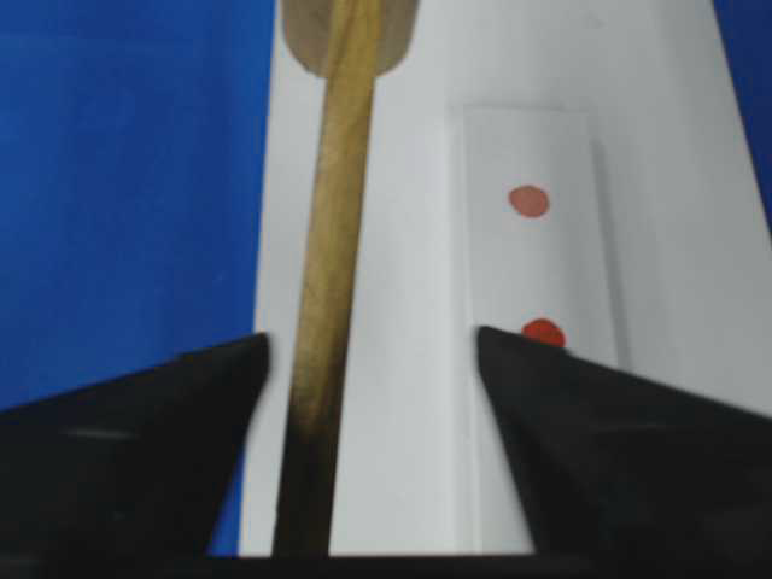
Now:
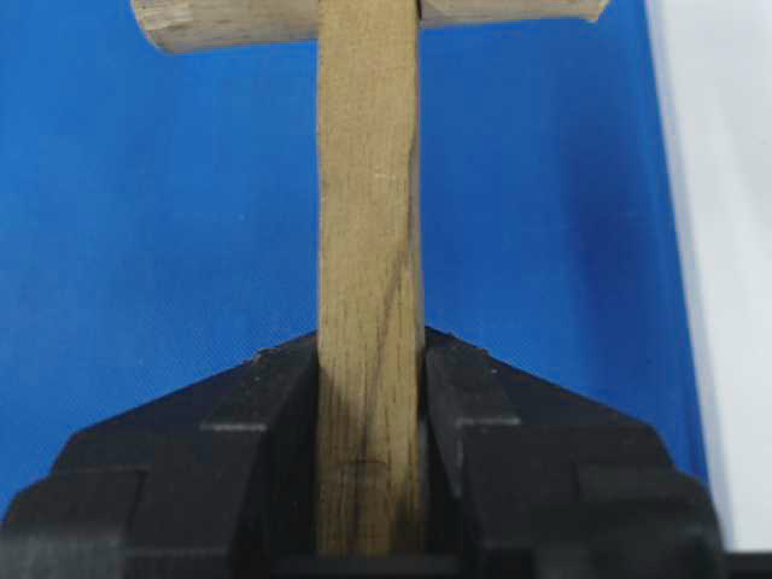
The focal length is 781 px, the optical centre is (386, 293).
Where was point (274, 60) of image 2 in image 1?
out of view
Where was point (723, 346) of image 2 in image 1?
[269, 431]
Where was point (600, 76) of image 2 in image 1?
[216, 204]
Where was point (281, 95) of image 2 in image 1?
out of view
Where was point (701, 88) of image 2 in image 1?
[291, 219]
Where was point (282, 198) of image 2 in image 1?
out of view
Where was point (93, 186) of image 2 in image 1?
out of view
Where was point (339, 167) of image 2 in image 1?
moved
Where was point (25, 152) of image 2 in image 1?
out of view
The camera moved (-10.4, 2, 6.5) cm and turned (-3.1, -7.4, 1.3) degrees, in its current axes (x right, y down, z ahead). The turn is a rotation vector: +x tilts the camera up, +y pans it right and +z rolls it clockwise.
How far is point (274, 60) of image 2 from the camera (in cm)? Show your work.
Same point in image 1: out of view, so can't triangulate
Depth by eye ≈ 28.4 cm
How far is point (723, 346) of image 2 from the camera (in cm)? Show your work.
Same point in image 1: (269, 431)
Lens distortion: small
Corrected for the turn = (269, 431) rotated by (3.1, 7.4, -1.3) degrees = (374, 388)
Parallax in x = 374 − 723 = -349 px
Pixels from centre = 374 − 386 = -12 px
Depth = (focal length × move right − pixels from centre × move ahead) / parallax = (781 × (-10.4) − (-12) × 6.5) / (-349) = (-8122.4 − (-78)) / (-349) = -8044.4 / (-349) = 23.0 cm
